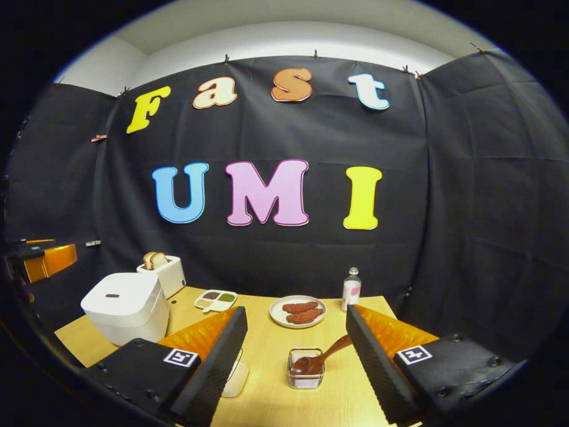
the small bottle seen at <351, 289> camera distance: 24.0 inches.
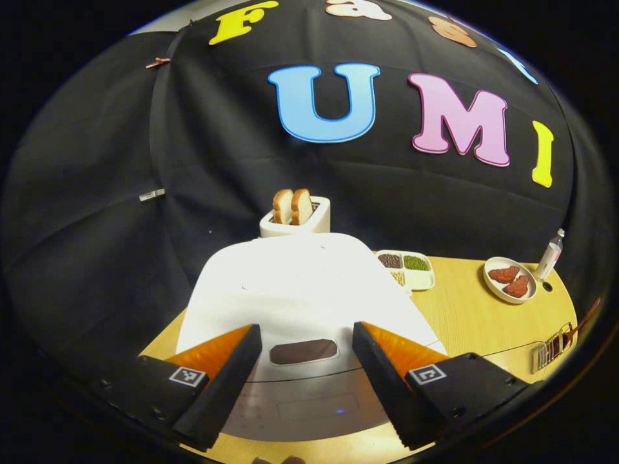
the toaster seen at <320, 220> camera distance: 19.0 inches.
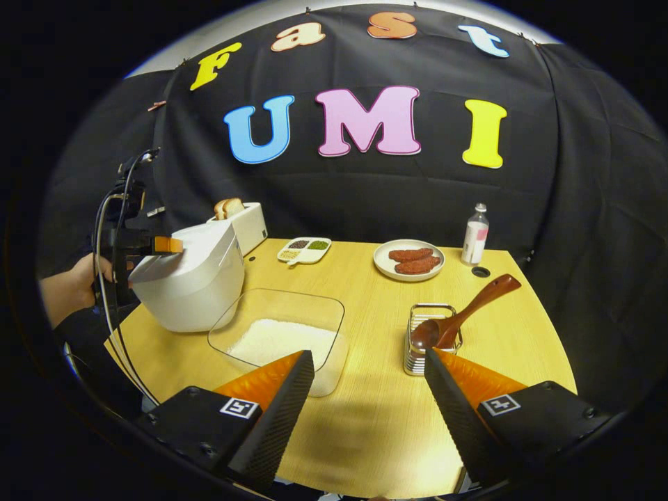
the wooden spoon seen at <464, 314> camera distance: 9.7 inches.
